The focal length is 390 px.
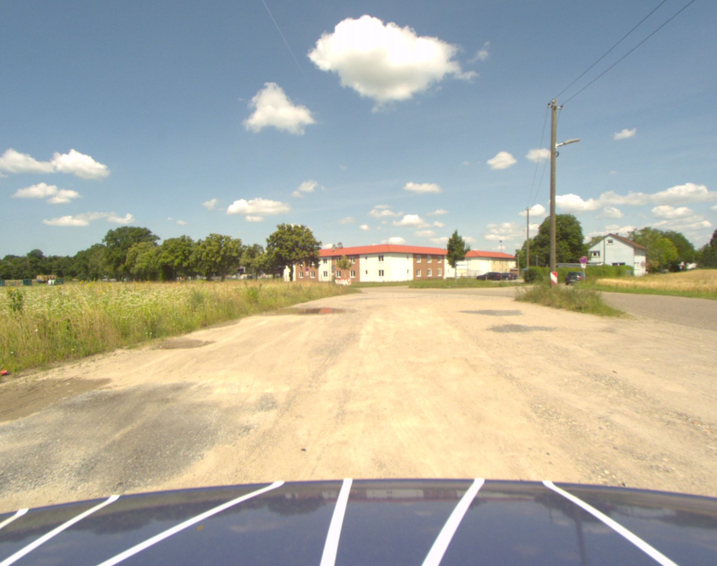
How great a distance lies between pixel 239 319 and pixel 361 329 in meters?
5.32

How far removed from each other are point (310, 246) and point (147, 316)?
48.7m

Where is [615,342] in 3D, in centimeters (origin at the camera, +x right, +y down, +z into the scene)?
(545, 126, 842)

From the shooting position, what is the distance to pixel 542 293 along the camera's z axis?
636 inches

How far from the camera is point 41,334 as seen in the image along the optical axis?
288 inches

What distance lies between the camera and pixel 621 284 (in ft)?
90.3

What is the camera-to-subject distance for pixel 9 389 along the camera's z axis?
5767mm

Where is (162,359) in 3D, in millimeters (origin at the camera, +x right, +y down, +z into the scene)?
(-4015, 1557, 7801)

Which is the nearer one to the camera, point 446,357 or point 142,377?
point 142,377

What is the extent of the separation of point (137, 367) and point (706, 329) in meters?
12.7

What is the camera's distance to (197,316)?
474 inches

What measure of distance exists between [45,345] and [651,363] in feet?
35.8

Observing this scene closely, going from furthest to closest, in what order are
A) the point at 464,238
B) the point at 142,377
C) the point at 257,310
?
1. the point at 464,238
2. the point at 257,310
3. the point at 142,377

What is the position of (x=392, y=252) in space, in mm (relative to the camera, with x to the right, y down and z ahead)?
(6067, -5529, 71683)

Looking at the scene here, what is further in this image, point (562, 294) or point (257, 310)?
point (257, 310)

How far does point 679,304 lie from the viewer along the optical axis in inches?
574

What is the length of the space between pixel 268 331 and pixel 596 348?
839cm

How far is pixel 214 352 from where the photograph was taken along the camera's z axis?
8.55m

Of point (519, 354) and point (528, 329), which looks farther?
point (528, 329)

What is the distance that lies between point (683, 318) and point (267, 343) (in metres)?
11.5

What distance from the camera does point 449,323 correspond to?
38.8 ft

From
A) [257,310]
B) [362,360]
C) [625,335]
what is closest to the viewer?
[362,360]

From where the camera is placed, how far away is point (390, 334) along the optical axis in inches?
411
